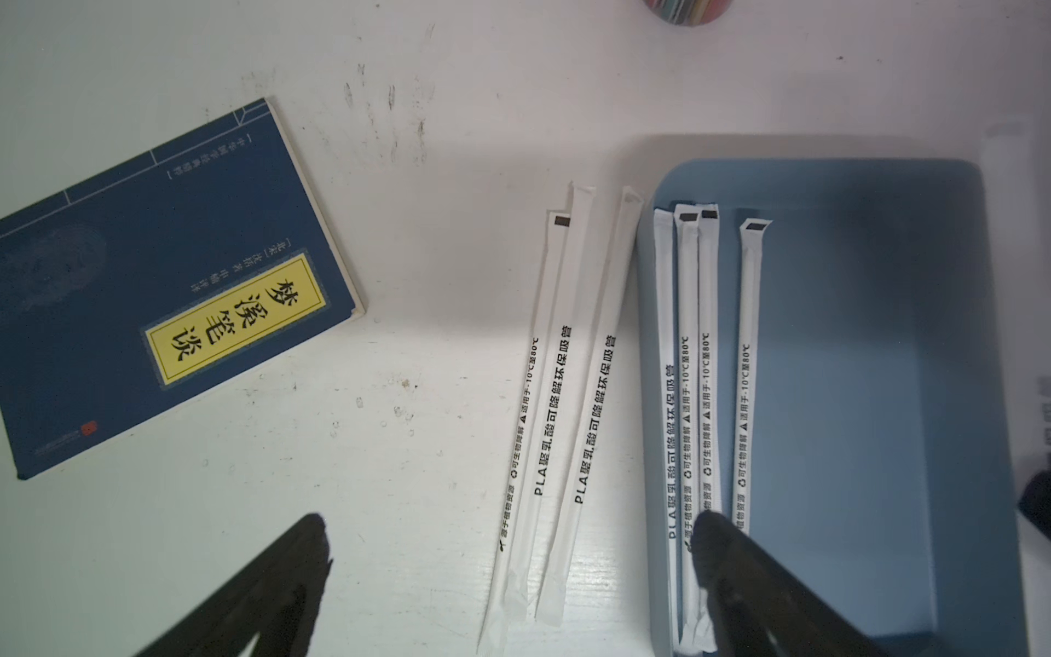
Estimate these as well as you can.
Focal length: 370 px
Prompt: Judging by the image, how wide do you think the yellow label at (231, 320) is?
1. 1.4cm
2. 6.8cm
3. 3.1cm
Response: 3. 3.1cm

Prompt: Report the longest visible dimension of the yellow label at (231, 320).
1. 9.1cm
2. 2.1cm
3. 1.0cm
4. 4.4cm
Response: 1. 9.1cm

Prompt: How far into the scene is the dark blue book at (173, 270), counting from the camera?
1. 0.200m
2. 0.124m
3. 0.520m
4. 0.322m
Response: 1. 0.200m

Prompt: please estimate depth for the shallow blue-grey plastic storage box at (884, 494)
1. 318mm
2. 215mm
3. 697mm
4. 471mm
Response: 2. 215mm

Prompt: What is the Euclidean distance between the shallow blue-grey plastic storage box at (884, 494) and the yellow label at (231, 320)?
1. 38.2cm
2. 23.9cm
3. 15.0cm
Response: 1. 38.2cm

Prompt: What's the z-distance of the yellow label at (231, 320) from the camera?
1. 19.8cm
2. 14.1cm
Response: 1. 19.8cm

